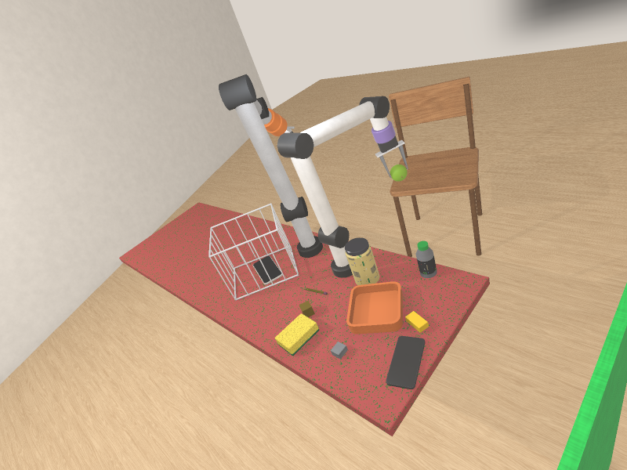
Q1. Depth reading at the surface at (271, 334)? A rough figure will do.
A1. Approx. 117 cm.

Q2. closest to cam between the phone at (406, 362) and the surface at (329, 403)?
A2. The phone at (406, 362).

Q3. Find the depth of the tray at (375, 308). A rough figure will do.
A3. Approx. 112 cm.

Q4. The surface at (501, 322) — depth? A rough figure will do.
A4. Approx. 176 cm.

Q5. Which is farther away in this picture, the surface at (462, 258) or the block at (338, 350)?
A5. The surface at (462, 258).

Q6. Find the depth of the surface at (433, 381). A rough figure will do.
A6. Approx. 164 cm.

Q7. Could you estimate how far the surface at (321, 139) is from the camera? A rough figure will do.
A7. Approx. 108 cm.

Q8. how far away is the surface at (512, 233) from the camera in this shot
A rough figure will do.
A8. Approx. 220 cm.

